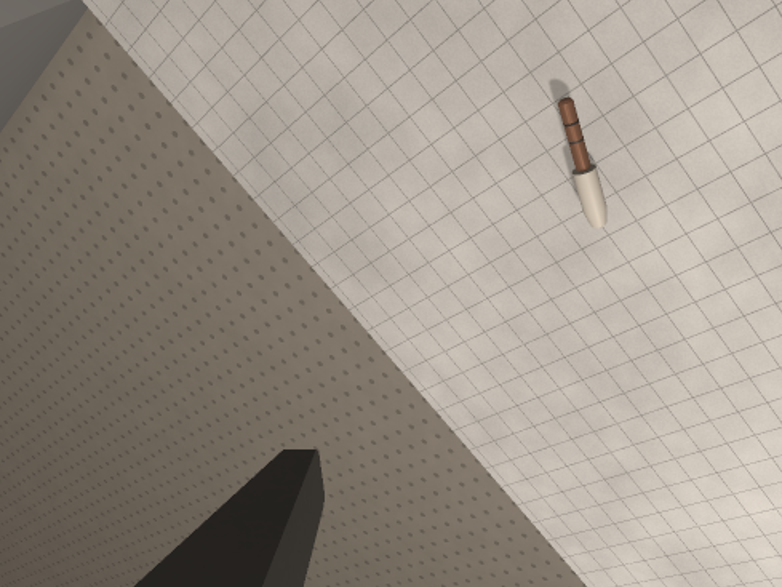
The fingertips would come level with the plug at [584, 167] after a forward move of 25 centimeters.
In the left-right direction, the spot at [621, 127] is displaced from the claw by 3 centimeters right.
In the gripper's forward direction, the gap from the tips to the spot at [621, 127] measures 25 centimeters.
